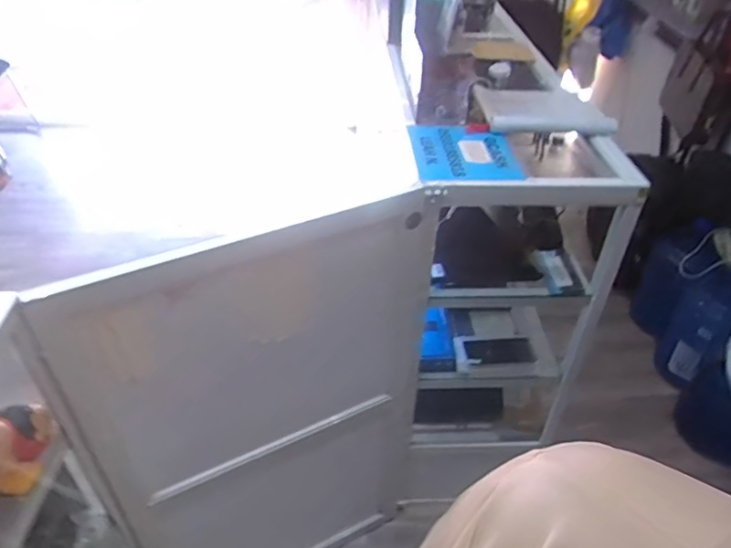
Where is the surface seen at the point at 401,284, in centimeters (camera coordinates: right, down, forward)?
(6.9, 2.0, 110.1)

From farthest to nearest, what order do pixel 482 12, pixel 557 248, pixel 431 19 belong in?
pixel 482 12 → pixel 557 248 → pixel 431 19

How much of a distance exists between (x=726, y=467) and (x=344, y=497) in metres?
1.119

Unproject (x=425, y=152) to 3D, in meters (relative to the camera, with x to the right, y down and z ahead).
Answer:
(0.110, -0.225, 1.055)

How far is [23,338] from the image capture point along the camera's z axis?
2.364ft

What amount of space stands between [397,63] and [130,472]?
1061 mm

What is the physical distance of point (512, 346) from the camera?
1357 mm

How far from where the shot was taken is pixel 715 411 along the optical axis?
4.949ft

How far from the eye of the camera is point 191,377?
973 millimetres

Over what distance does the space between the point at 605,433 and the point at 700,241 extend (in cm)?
70.9

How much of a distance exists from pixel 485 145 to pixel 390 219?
248 mm

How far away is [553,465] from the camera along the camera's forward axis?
24.9cm

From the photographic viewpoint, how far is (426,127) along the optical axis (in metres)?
1.107

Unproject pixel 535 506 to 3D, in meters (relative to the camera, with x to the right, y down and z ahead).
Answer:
(0.070, 0.097, 0.238)

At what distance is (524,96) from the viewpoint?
3.770ft

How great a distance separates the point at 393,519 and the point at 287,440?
1.984 ft

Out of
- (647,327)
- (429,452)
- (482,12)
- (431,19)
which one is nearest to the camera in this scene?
(431,19)

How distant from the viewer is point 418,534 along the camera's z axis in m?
1.509

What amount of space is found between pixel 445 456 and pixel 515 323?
1.231 feet

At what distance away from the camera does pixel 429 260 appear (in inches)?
42.52

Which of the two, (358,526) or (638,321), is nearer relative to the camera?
(358,526)

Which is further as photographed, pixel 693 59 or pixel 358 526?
pixel 693 59

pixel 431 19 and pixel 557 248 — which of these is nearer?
pixel 431 19
